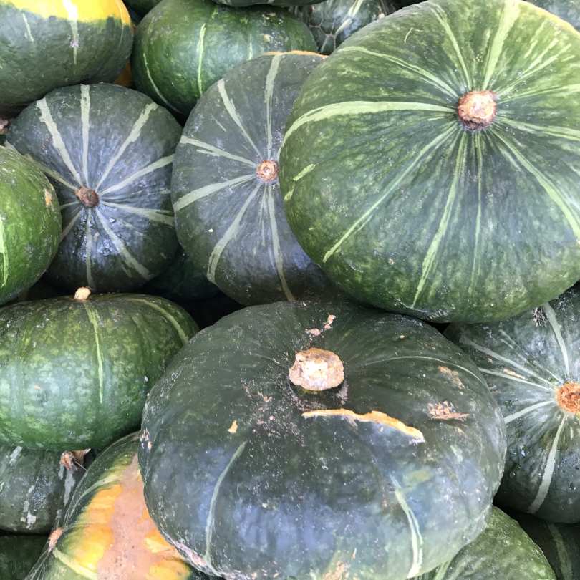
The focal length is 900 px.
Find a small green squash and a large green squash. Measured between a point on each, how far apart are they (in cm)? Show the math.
Small green squash: pixel (244, 183), depth ≈ 62.1 cm
Large green squash: pixel (319, 445), depth ≈ 48.1 cm
Offset across the image ≈ 16.3 cm
Depth offset = 62.1 − 48.1 = 14.0 cm
Straight-line distance = √(offset across the image² + depth offset²) = √(16.3² + 14.0²) = 21.5 cm
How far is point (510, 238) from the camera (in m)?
0.489
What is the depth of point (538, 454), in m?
0.589
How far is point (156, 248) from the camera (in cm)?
71.2
